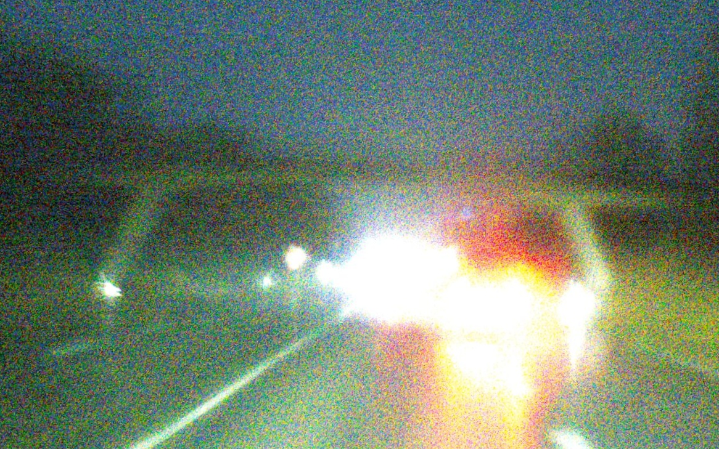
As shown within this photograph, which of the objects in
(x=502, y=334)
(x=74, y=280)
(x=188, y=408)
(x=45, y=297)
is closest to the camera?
(x=188, y=408)

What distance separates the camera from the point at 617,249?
182ft

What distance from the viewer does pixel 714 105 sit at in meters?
36.3

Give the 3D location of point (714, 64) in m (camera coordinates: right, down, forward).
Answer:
(13.57, -5.84, 37.49)

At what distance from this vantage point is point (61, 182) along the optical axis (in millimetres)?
47331

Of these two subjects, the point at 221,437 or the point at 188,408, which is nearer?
the point at 221,437

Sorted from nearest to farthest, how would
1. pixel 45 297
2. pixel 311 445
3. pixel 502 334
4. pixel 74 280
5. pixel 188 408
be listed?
pixel 311 445
pixel 188 408
pixel 502 334
pixel 45 297
pixel 74 280

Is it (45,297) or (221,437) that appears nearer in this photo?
(221,437)

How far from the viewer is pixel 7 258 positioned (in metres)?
36.0

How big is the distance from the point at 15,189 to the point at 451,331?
21.6m

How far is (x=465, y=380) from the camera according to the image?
21.2 meters

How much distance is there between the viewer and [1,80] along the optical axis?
4211cm

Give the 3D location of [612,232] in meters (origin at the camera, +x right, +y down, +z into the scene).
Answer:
(14.38, 0.43, 55.96)

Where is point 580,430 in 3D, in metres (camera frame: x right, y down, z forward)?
(2.03, 1.81, 8.97)

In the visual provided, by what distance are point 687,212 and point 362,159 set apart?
14.5 m

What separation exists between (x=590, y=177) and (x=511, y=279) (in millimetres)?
24128

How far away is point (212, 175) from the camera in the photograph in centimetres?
4702

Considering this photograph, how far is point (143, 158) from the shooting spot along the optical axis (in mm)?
45313

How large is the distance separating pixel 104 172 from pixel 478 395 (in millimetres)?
30236

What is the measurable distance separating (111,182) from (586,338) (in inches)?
934

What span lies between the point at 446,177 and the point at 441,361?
23833 millimetres

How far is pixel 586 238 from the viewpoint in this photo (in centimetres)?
4619

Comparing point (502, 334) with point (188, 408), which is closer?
point (188, 408)
